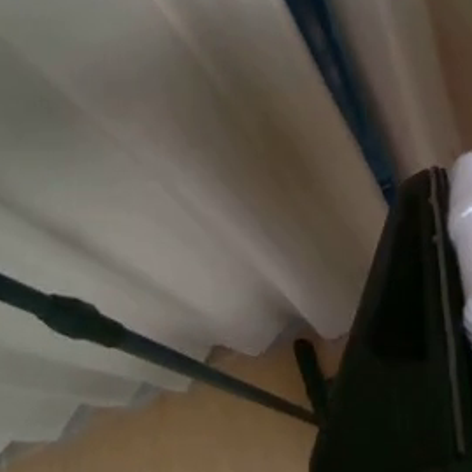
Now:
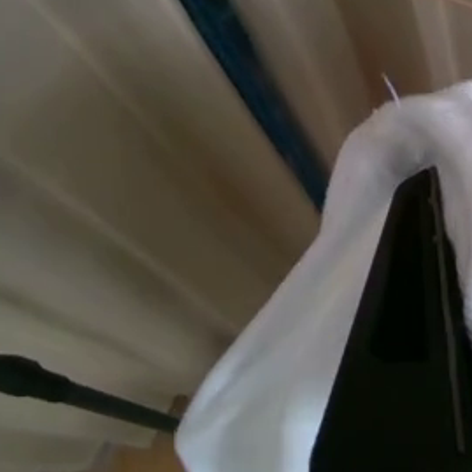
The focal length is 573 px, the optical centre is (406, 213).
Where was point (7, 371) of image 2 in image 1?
[66, 312]
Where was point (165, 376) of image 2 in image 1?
[209, 327]
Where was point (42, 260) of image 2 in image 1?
[100, 203]
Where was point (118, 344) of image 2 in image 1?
[166, 292]
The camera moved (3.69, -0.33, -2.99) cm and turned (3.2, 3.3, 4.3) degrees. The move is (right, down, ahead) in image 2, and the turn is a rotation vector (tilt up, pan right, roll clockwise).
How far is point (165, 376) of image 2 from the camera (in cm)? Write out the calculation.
Same point in image 1: (209, 327)
Lens distortion: small
Without the rotation = (209, 327) rotated by (-3.2, -3.3, -4.3) degrees = (179, 380)
Parallax in x = 179 - 165 = 14 px
Pixels from centre = 179 - 406 = -227 px
Depth = (focal length * move right - pixels from centre * move ahead) / parallax = (573 * 3.69 - (-227) * (-2.99)) / 14 = (2114.37 - 678.73) / 14 = 1435.64 / 14 = 102.5 cm
